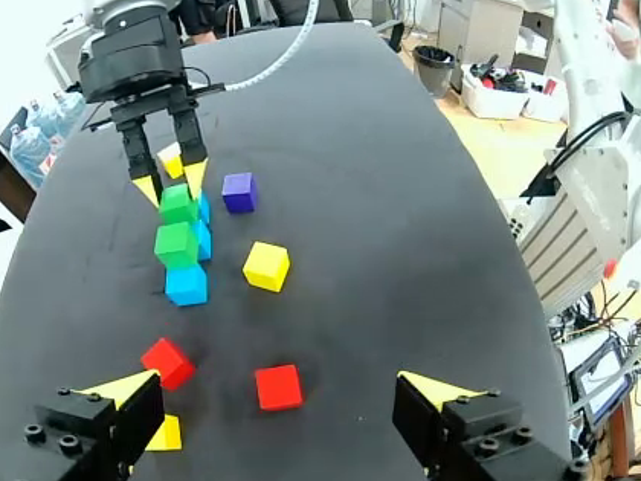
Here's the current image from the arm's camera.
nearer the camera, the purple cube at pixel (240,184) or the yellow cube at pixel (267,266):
yellow cube
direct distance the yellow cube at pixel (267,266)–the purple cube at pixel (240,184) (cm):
10.6
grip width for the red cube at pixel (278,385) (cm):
3.1
